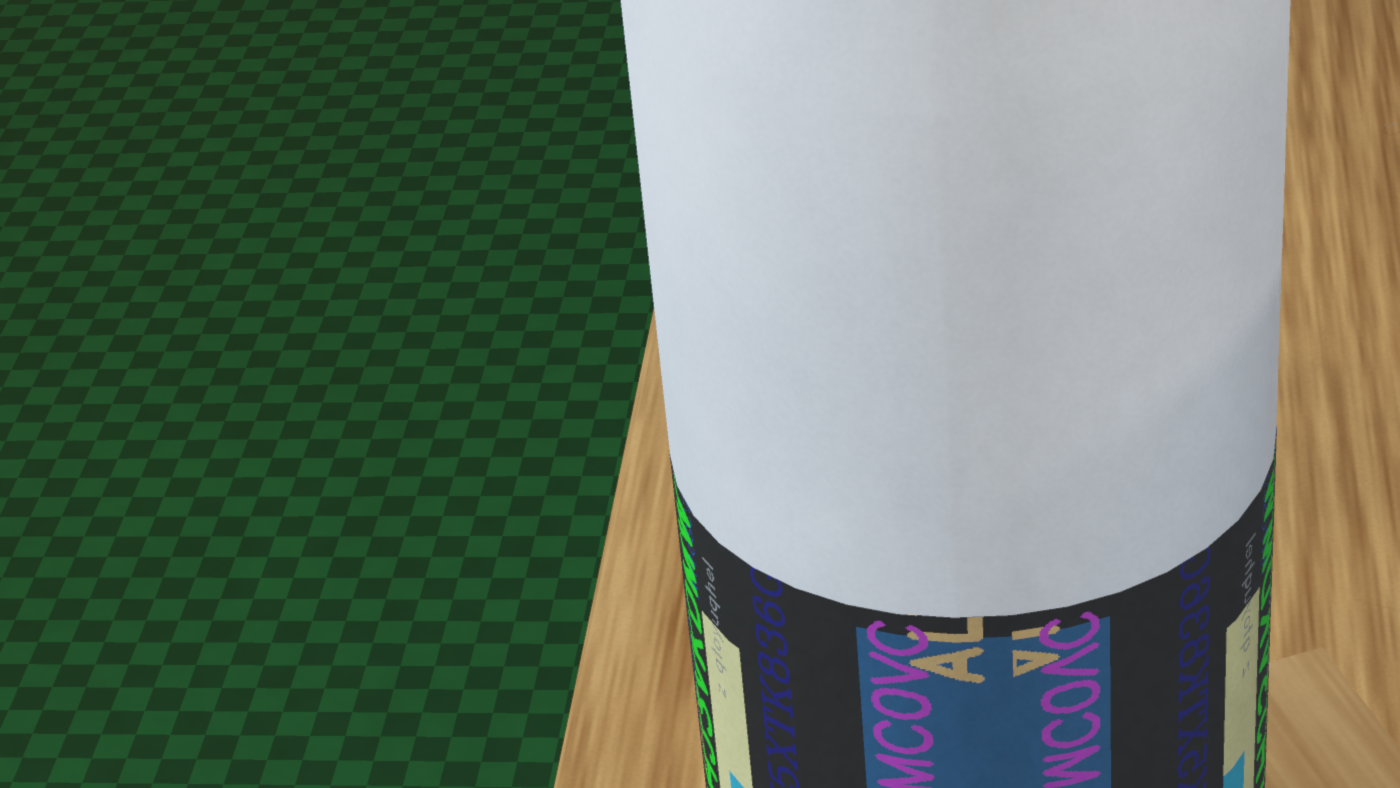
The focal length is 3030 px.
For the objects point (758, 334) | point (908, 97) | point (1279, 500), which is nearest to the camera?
point (908, 97)

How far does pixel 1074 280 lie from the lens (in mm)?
378

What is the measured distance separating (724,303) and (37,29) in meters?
2.281

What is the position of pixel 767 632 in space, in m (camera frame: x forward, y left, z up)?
(0.425, -0.009, -0.033)

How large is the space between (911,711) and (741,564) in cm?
3.1

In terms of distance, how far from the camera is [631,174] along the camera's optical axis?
2305 mm

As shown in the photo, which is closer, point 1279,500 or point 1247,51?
point 1247,51

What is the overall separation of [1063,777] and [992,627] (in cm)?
3.0

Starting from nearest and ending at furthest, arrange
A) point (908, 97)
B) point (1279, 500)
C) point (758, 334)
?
point (908, 97) → point (758, 334) → point (1279, 500)

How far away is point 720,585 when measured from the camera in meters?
0.430

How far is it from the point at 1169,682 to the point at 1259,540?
0.081 ft

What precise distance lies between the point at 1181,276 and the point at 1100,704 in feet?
0.220

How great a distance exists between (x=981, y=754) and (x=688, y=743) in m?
0.208

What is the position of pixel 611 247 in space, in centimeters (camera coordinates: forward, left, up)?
(222.2, 6.5, 10.7)

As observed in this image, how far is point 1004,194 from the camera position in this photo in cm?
36.9

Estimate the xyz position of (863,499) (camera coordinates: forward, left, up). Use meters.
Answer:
(0.400, -0.022, -0.014)

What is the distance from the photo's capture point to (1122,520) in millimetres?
402

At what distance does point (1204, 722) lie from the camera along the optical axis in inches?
17.05

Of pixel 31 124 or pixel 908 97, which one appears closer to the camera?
pixel 908 97

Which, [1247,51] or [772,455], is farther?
[772,455]

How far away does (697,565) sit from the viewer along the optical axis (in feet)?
1.431

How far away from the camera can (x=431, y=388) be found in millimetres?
2091

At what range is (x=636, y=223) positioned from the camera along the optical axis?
2246 millimetres
